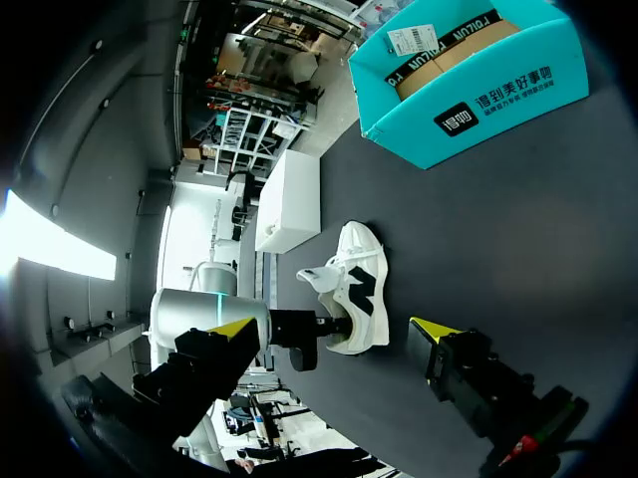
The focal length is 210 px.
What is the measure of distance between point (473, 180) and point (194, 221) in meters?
5.21

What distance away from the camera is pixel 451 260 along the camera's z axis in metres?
0.30

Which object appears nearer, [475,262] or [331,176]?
[475,262]

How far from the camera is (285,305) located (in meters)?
0.91

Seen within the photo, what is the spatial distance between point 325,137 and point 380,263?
8.761 feet

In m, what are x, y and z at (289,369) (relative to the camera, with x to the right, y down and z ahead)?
(-0.208, 0.585, 0.841)

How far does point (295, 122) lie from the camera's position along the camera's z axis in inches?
119.29

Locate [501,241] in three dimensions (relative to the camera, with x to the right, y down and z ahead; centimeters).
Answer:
(24.1, -0.5, 23.0)

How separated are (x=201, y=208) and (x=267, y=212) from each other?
4409mm

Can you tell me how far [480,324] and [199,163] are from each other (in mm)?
5861

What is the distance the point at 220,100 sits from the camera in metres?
2.30

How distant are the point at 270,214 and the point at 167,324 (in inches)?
30.67

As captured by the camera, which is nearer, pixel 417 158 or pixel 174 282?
pixel 417 158

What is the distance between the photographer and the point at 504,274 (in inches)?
8.69

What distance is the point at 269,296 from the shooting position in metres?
1.20

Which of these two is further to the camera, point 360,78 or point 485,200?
point 360,78

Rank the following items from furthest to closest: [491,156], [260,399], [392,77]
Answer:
[260,399], [392,77], [491,156]

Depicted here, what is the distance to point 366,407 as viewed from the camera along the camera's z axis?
404 millimetres

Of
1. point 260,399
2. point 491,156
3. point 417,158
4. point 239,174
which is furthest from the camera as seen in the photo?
point 239,174

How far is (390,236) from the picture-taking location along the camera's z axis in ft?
1.41

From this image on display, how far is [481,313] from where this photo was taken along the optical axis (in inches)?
9.55

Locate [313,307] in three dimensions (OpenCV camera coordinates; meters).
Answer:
(-0.069, 0.210, 0.684)

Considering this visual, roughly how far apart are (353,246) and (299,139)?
12.102 feet
